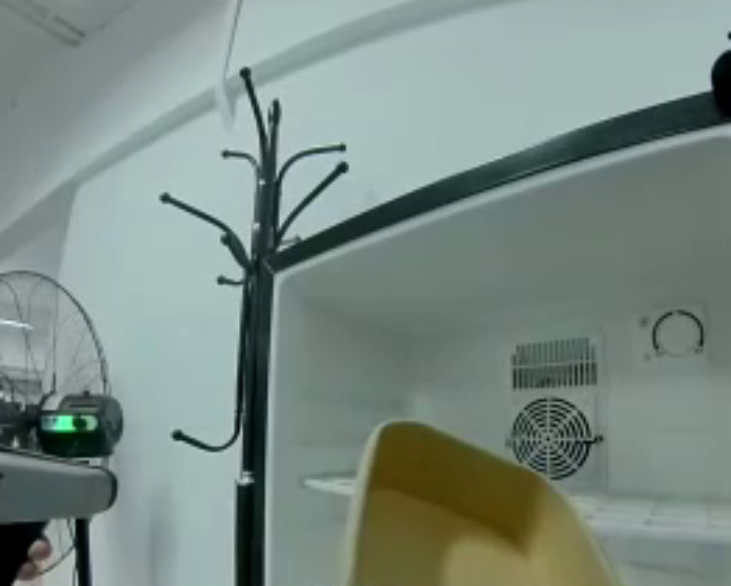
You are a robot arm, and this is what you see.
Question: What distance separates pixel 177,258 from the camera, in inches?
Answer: 48.0 inches.

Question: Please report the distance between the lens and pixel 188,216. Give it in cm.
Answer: 124.9 centimeters.

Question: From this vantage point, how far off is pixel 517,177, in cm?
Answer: 25.1 centimeters.

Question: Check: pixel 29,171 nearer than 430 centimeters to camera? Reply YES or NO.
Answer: YES.

